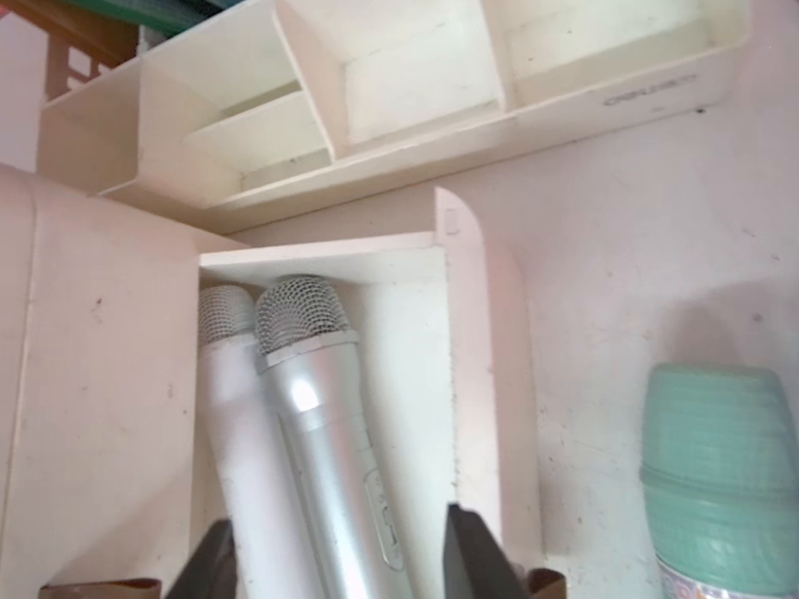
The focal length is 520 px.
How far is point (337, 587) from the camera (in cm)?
21.8
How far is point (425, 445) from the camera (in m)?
0.248
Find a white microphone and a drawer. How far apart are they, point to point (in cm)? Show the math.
White microphone: pixel (238, 430), depth ≈ 24.0 cm
Drawer: pixel (471, 350), depth ≈ 17.2 cm
Gap across the image ≈ 10.1 cm
Depth gap = 24.0 - 17.2 = 6.8 cm
Distance = √(gap across the image² + depth gap²) = √(10.1² + 6.8²) = 12.2 cm
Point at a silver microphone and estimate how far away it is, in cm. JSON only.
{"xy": [327, 444], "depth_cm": 22.4}
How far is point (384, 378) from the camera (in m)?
0.264
